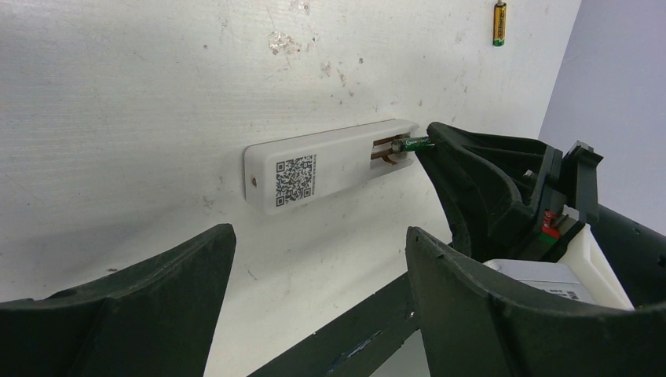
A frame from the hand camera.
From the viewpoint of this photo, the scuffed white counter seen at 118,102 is 13 centimeters away.
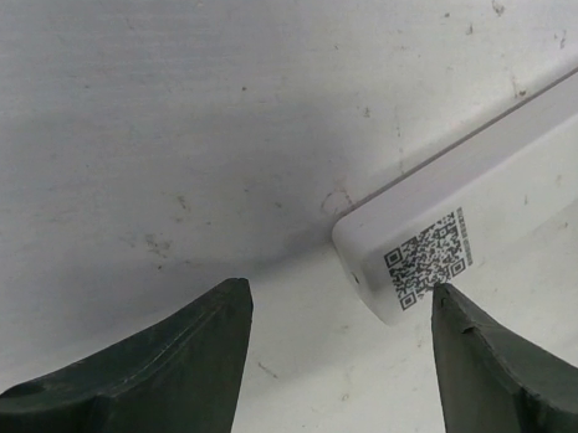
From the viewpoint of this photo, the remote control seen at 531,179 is 16 centimeters away.
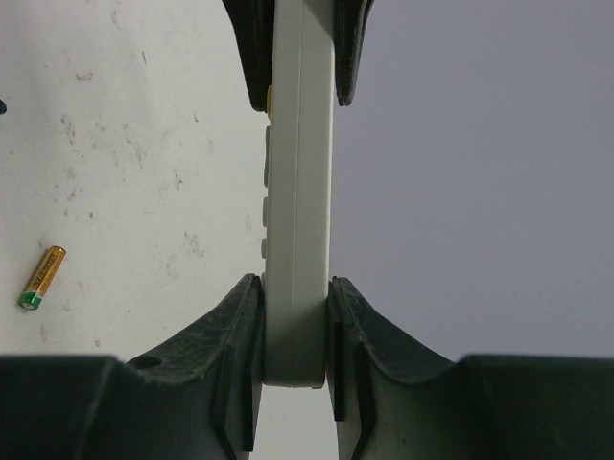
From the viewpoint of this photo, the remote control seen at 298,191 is 12 centimeters away.
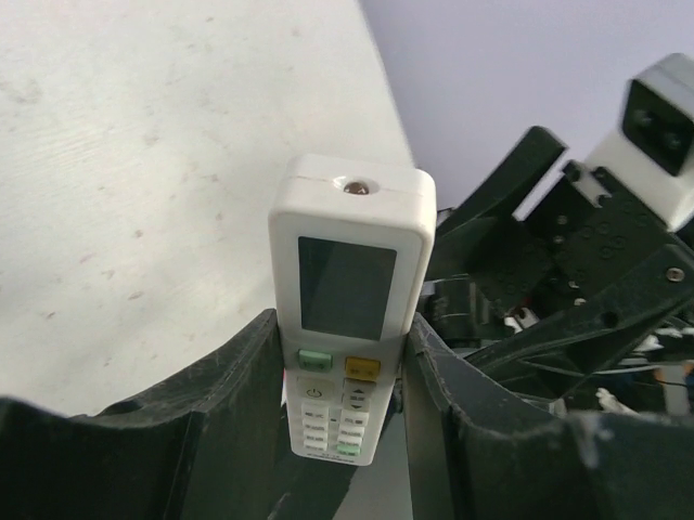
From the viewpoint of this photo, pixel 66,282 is 30 centimeters away.
